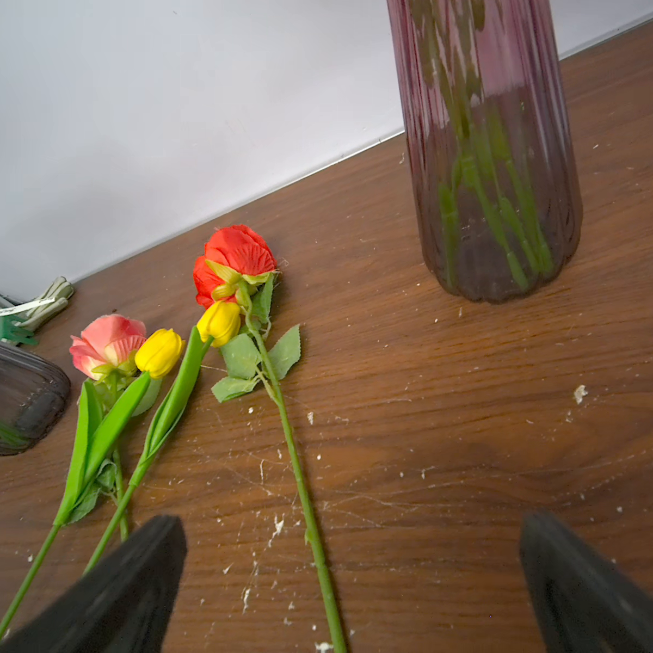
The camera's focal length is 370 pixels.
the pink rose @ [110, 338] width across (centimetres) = 5.2
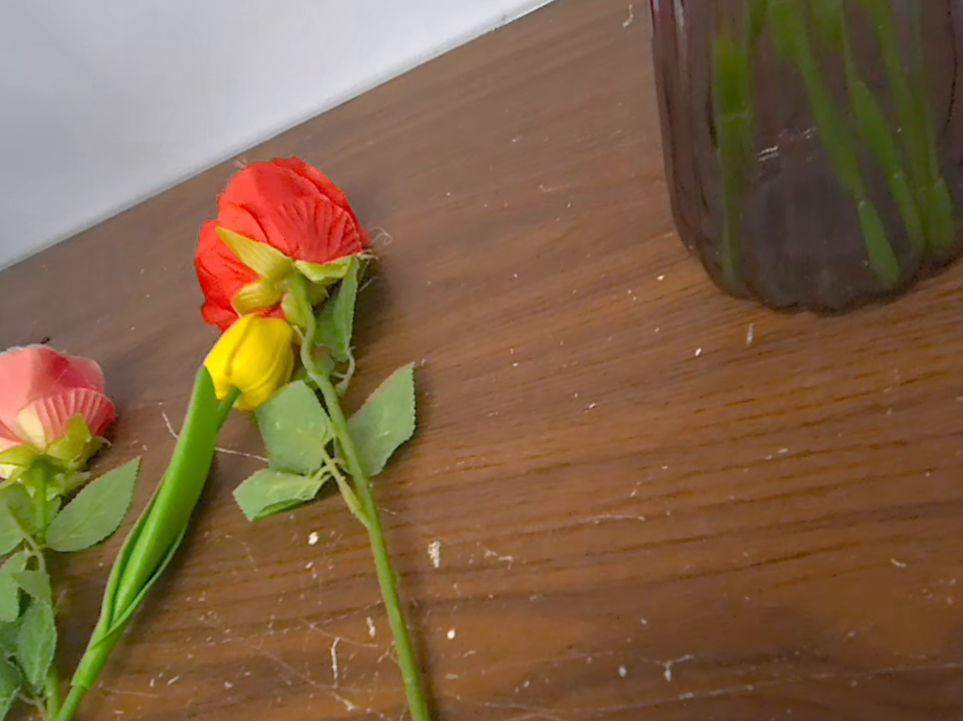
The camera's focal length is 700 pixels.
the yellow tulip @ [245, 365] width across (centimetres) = 4.5
